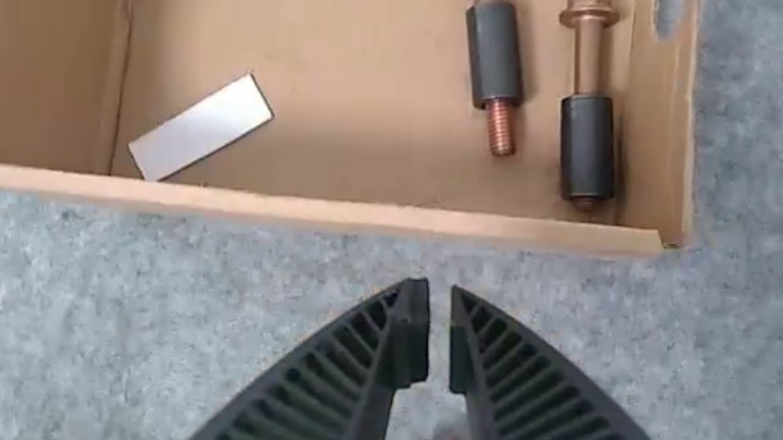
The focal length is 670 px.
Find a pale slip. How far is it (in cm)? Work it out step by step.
Position in the image: (199, 127)
Edge pixels: (138, 168), (262, 94)
Size in the image = √((262 - 138)² + (168 - 94)²) = 144 px
Real size ≈ 5.1 cm
Depth = focal length × real size / size in the image = 670 × 5.1 / 144 = 23.7 cm
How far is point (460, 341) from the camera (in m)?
0.120
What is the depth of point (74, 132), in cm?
22.2
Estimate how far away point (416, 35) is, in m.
0.245
